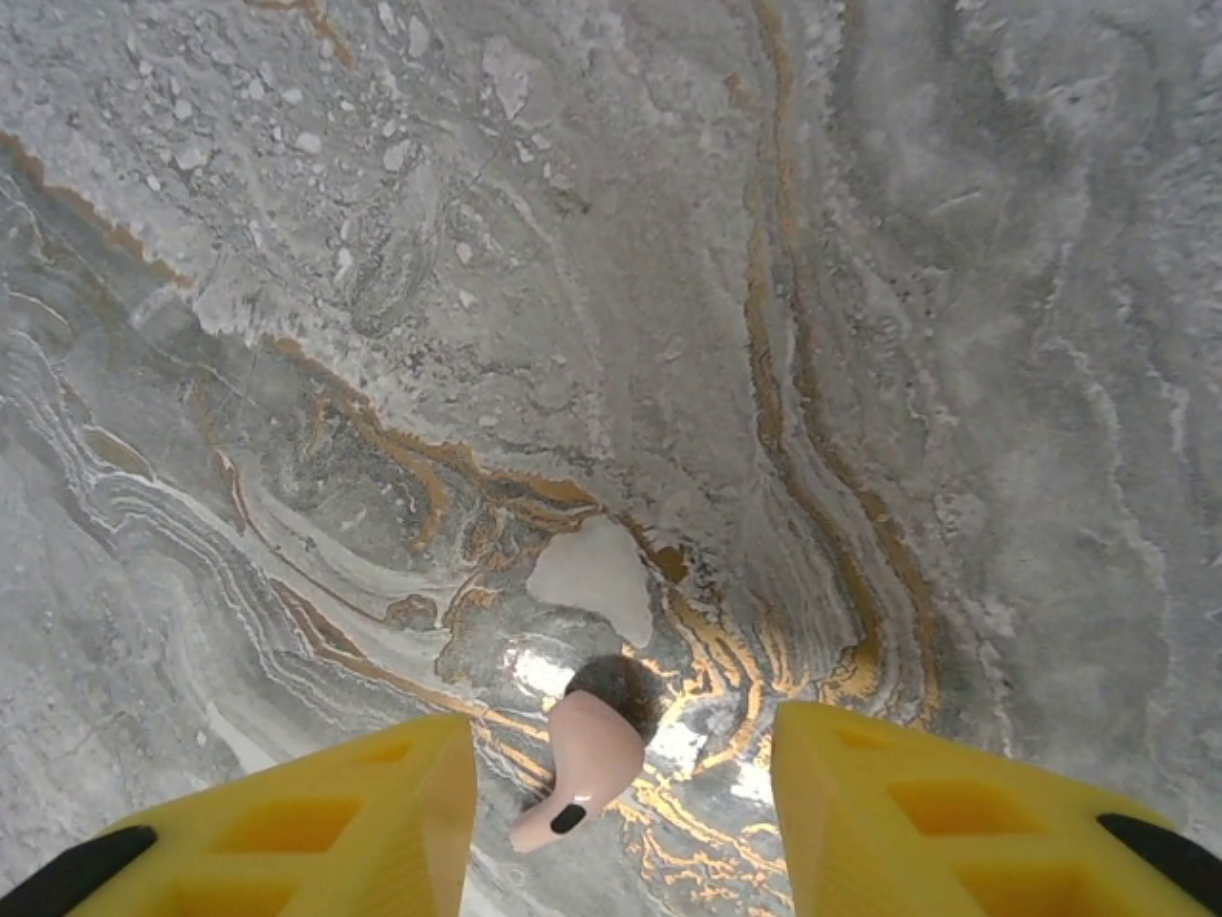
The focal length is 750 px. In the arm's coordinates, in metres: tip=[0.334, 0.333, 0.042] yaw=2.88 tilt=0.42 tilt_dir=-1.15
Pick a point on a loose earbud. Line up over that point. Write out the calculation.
Loose earbud: at (589, 761)
Spot straight below the gripper: (663, 667)
Gap right in the picture ≈ -0.010 m
Gap up in the picture ≈ -0.011 m
Picture right, in the arm's axes = (cos(yaw), sin(yaw)) = (cos(2.88), sin(2.88)) = (-0.966, 0.259)
Picture up, in the arm's axes = (-sin(yaw), cos(yaw)) = (-0.259, -0.966)
Move = gap right × picture right + gap up × picture up = -0.010 × (-0.966, 0.259) + (-0.011) × (-0.259, -0.966) = (0.013, 0.008) m
Goal = tip + move = (0.334, 0.333) + (0.013, 0.008) = (0.347, 0.341) m
Distance to move = √(0.013² + 0.008²) = 0.015 m
Lined up before moving (within 0.02 m)? 0.015 < 0.02, so yes
